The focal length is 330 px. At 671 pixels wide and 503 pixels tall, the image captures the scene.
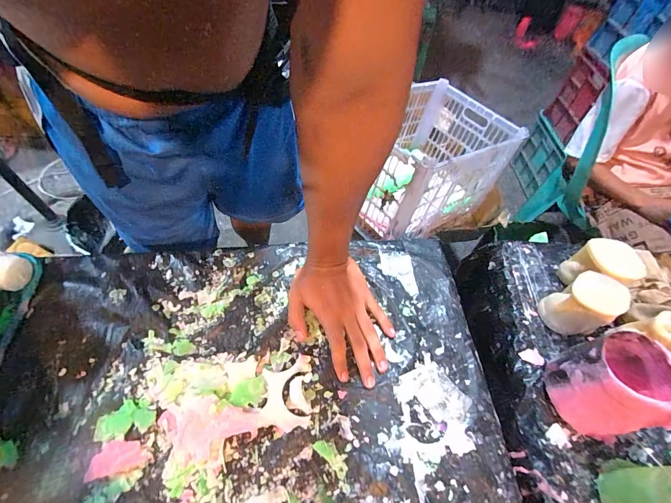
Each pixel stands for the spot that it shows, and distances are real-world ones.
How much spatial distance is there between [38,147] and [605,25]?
90.90 inches

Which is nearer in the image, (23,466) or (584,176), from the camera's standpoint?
(23,466)

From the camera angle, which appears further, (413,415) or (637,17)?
(637,17)

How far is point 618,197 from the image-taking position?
943mm

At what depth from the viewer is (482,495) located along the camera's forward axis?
37.0 cm

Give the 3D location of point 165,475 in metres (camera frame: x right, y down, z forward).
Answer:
(-0.189, 0.249, 0.371)

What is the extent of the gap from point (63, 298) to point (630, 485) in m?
0.70

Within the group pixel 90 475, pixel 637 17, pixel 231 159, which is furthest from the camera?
pixel 637 17

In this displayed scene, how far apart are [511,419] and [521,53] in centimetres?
250.4

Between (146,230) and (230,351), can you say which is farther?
(146,230)

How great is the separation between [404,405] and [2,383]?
491 mm

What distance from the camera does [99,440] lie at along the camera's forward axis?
1.268 ft

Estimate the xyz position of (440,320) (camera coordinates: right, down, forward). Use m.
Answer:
(0.149, 0.097, 0.475)

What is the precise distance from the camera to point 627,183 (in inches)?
36.14

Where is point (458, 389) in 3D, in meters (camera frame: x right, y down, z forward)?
(0.155, 0.174, 0.423)

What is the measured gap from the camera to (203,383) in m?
0.41

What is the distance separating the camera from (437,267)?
20.57 inches

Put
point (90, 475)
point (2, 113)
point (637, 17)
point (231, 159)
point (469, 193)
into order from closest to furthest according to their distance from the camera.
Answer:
point (90, 475) → point (231, 159) → point (469, 193) → point (637, 17) → point (2, 113)

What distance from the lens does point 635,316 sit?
0.46 metres

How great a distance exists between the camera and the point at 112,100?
1.354 feet

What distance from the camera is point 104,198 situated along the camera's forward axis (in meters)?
0.54

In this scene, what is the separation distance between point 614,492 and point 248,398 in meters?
0.41

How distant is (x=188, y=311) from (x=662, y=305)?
657mm
